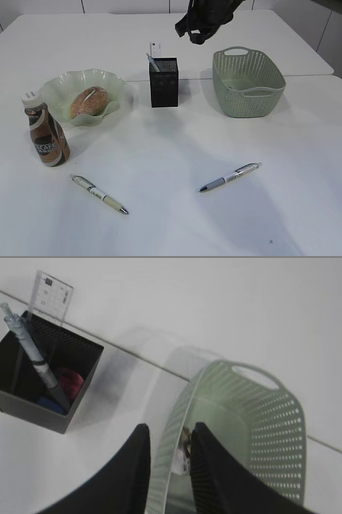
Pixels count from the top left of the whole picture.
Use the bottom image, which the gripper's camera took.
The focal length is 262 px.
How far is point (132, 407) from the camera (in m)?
0.340
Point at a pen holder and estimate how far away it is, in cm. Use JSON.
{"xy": [14, 399], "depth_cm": 20.7}
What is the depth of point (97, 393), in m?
0.329
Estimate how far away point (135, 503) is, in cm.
7.6
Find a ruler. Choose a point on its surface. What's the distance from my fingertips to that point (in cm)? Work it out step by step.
Where the fingertips would meet: pixel (169, 430), depth ≈ 12.1 cm
Ruler: pixel (51, 298), depth ≈ 21.4 cm
Forward = object depth - fingertip depth = 21.4 - 12.1 = 9.3 cm
Right of the fingertips ≈ -9.7 cm
Down from the fingertips ≈ -8.8 cm
Total distance = √(forward² + right² + down²) = √(9.3² + (-9.7)² + (-8.8)²) = 16.1 cm
